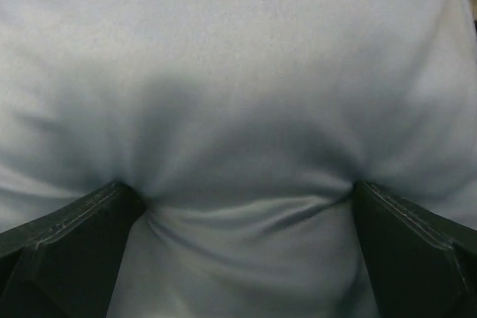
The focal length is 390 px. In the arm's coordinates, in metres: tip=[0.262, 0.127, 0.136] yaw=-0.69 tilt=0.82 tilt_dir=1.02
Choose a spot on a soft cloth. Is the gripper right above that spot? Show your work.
Soft cloth: pixel (236, 50)
Going straight down, the gripper lands at: (234, 186)
Offset right in the image ≈ 0.003 m
Offset up in the image ≈ 0.048 m
Image right, in the arm's axes = (cos(yaw), sin(yaw)) = (cos(-0.69), sin(-0.69)) = (0.771, -0.637)
Image up, in the arm's axes = (-sin(yaw), cos(yaw)) = (0.637, 0.771)
Move = offset right · image right + offset up · image up = 0.003 · (0.771, -0.637) + 0.048 · (0.637, 0.771) = (0.033, 0.035) m
New position = tip + move = (0.262, 0.127) + (0.033, 0.035) = (0.295, 0.162) m
Distance to move = √(0.033² + 0.035²) = 0.048 m
Lined up (within 0.02 m)? 0.048 ≥ 0.02, so no
